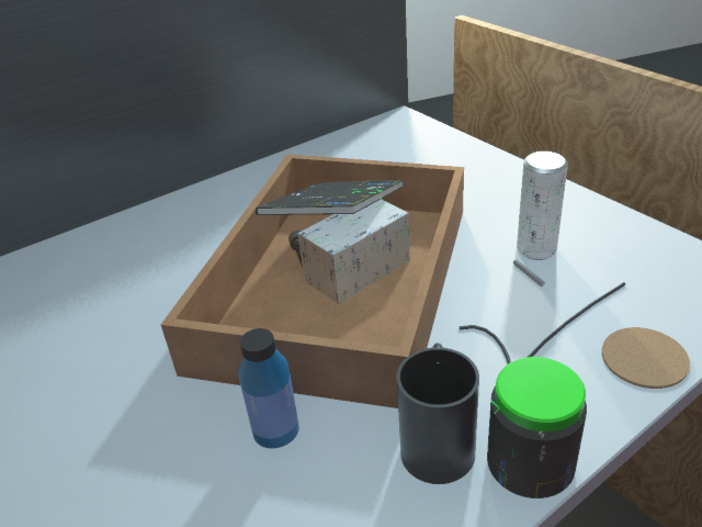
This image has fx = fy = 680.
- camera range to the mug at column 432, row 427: 57 centimeters
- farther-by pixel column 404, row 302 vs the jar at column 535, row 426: 28 centimeters
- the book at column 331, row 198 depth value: 83 centimeters
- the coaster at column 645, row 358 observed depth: 71 centimeters
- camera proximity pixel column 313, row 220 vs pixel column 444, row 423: pixel column 444, row 423
